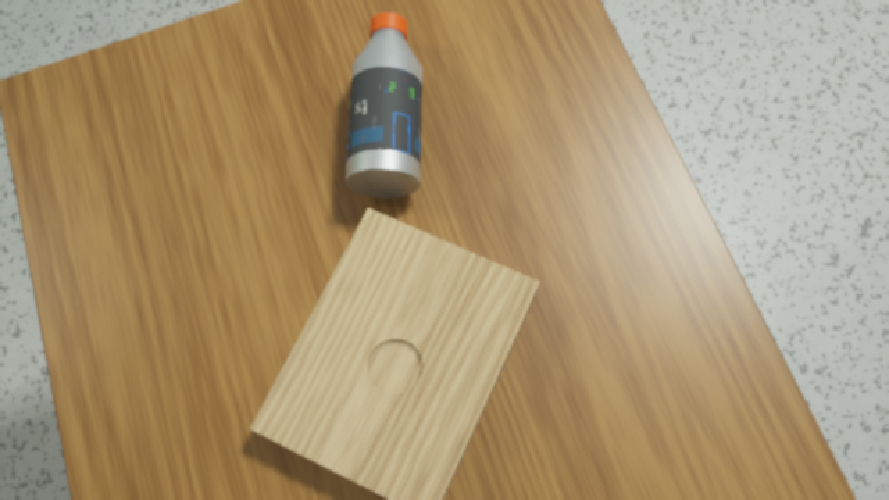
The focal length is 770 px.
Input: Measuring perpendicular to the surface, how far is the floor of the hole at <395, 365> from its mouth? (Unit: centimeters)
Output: 0.4cm
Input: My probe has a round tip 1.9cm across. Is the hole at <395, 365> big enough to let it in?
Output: Yes
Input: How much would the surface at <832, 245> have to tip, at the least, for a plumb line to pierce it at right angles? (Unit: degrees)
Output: 0°
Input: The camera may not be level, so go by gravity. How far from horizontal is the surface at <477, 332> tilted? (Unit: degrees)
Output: 0°
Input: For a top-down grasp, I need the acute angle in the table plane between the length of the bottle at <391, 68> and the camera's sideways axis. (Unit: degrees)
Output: 90°
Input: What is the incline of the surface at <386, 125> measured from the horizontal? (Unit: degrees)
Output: 11°
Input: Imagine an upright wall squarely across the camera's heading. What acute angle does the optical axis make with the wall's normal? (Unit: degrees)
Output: 71°
